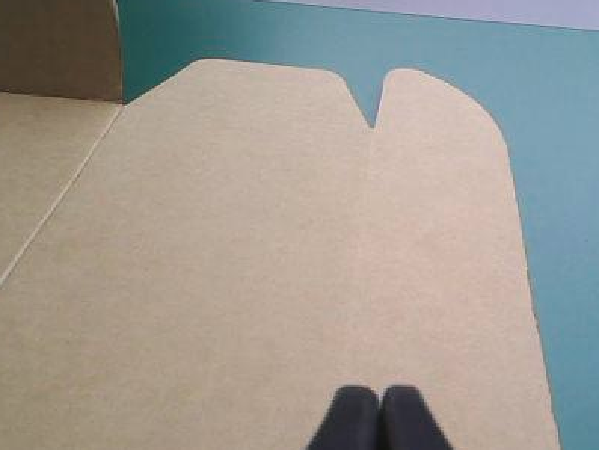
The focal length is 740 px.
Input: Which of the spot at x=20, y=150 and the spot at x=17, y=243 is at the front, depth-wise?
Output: The spot at x=17, y=243.
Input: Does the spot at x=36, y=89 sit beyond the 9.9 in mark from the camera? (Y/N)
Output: Y.
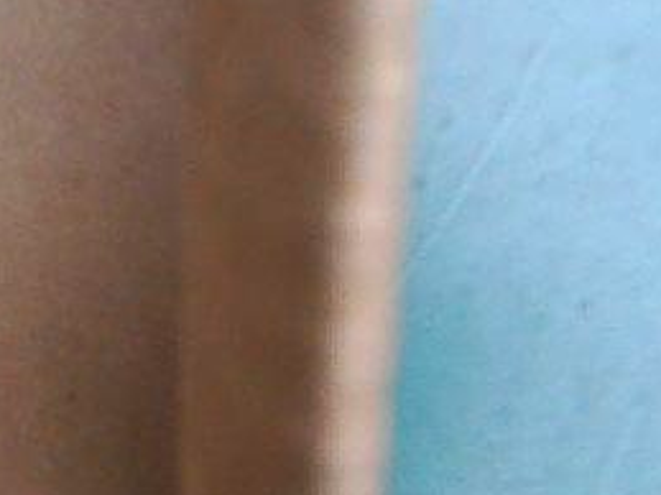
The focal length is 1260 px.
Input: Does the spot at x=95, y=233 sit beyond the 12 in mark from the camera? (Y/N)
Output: N.
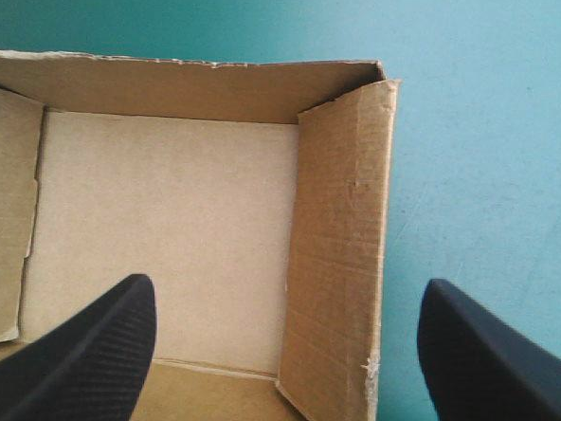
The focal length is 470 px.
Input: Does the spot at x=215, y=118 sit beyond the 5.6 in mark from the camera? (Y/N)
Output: Y.
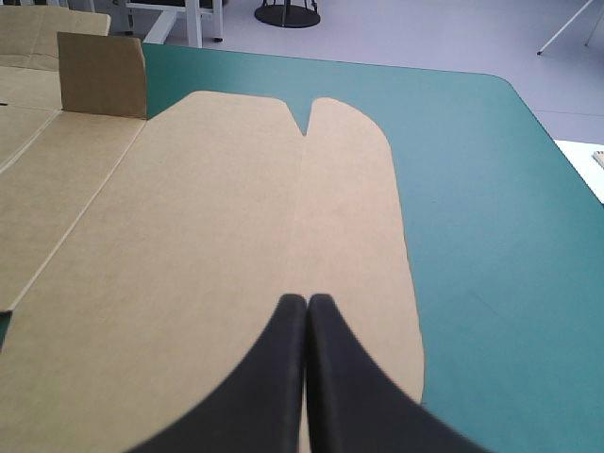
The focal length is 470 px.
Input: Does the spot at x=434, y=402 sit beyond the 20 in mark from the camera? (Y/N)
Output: N.
